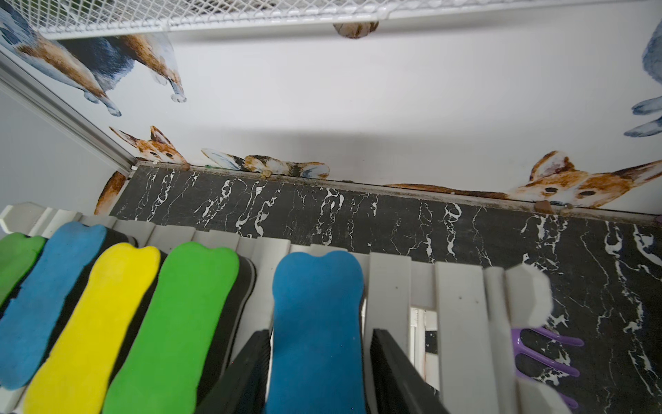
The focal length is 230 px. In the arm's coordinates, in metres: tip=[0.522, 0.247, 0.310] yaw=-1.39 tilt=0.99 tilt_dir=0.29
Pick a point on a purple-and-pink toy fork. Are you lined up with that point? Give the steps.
Purple-and-pink toy fork: at (520, 348)
Going straight down, the gripper lands at: (322, 342)
Gap right in the image ≈ 0.220 m
Gap up in the image ≈ 0.001 m
Image right, in the arm's axes = (cos(yaw), sin(yaw)) = (cos(-1.39), sin(-1.39)) = (0.180, -0.984)
Image up, in the arm's axes = (-sin(yaw), cos(yaw)) = (0.984, 0.180)
Move = gap right × image right + gap up × image up = 0.220 × (0.180, -0.984) + 0.001 × (0.984, 0.180) = (0.041, -0.216) m
Target = tip + move = (0.522, 0.247) + (0.041, -0.216) = (0.563, 0.031) m
Distance to move = √(0.041² + (-0.216)²) = 0.220 m
Lined up (within 0.02 m)? 0.220 ≥ 0.02, so no
